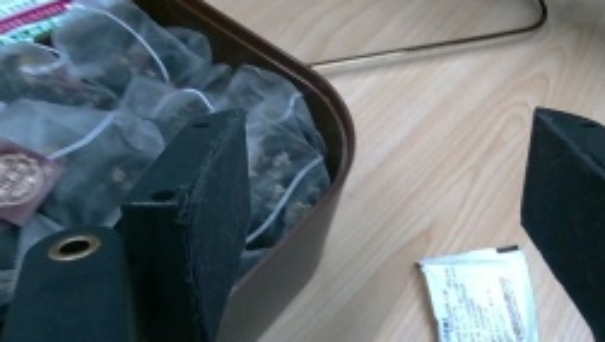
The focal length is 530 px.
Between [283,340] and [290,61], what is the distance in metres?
0.104

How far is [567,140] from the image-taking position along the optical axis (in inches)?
3.52

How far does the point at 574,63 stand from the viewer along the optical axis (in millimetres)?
328

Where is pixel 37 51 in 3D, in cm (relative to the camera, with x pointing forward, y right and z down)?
(19.3, -9.3, -4.2)

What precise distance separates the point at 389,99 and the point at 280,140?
0.392 feet

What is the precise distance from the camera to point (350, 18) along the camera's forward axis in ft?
1.077

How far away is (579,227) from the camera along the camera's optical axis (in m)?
0.085

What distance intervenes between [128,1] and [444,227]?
0.547ft

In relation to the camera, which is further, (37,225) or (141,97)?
(141,97)

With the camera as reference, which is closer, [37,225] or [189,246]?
[189,246]

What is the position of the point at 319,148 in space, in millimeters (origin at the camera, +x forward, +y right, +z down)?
(186, 6, -8)

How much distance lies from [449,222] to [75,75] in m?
0.164

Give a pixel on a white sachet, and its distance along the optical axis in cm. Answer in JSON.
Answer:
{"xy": [490, 331], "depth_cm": 20.3}

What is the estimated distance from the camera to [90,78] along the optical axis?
187 millimetres

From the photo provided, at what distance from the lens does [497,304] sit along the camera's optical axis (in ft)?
0.688

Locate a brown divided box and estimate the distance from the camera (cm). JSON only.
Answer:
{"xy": [331, 131], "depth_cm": 18.5}

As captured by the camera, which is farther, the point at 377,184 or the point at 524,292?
the point at 377,184

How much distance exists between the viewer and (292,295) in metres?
0.200

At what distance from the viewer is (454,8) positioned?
13.81 inches
